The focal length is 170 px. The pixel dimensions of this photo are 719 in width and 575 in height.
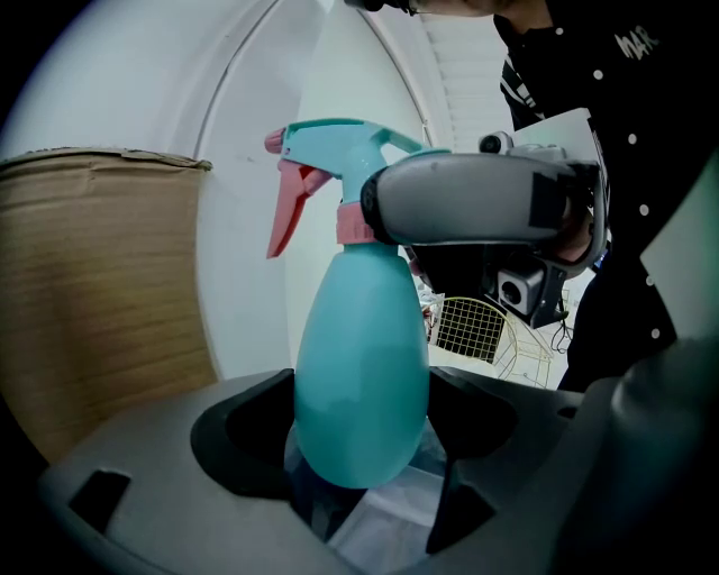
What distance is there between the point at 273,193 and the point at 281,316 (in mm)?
139

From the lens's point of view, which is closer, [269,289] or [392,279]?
[392,279]

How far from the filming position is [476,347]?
838mm

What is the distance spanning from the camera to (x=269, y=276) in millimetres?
169

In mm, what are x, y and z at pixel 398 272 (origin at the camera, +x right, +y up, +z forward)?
(15, 5, 68)

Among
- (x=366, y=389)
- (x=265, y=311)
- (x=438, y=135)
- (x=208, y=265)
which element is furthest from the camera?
(x=438, y=135)

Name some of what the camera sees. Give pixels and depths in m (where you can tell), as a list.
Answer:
- cardboard box (101, 281)
- teal spray bottle (363, 361): 0.057 m

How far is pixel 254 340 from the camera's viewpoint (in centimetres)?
16.2

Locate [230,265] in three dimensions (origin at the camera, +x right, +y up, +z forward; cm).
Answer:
(-12.0, 1.8, 13.2)

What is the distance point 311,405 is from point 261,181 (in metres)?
0.191

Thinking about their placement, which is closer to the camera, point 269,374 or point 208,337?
point 269,374

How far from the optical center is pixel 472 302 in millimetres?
891

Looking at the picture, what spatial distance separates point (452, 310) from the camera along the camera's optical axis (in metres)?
0.957

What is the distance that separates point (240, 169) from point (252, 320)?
0.492 ft

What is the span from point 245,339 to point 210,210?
0.419ft

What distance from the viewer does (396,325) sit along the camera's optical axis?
61mm

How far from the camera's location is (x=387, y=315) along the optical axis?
0.061 meters

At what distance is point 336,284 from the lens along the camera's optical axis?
0.066 meters
